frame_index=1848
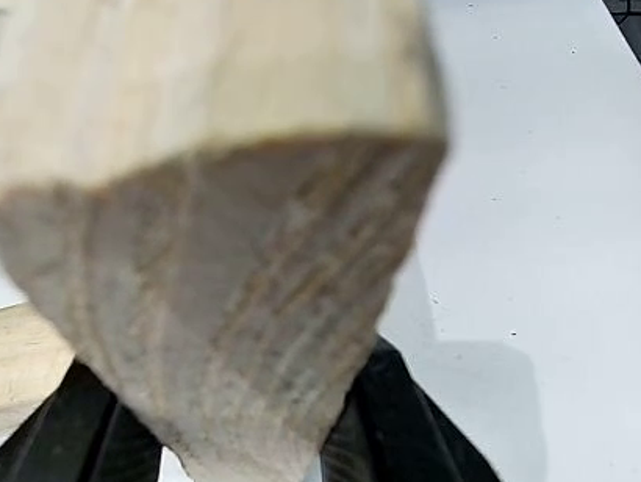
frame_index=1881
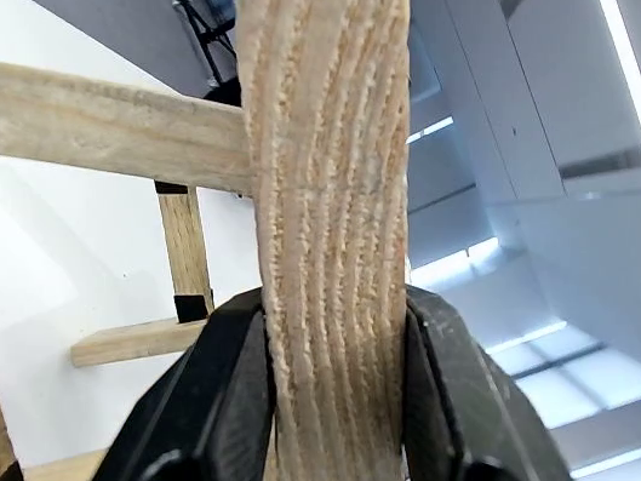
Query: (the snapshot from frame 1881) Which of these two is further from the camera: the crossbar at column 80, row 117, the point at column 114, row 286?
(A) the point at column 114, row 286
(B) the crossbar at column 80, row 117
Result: (A) the point at column 114, row 286
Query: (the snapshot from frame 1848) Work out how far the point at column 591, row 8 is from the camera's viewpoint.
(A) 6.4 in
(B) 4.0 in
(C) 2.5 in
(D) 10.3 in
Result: (D) 10.3 in
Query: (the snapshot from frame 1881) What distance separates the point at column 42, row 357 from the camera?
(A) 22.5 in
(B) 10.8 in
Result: (B) 10.8 in
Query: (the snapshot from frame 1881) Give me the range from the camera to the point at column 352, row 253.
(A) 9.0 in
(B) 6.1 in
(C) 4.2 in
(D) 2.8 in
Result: (D) 2.8 in
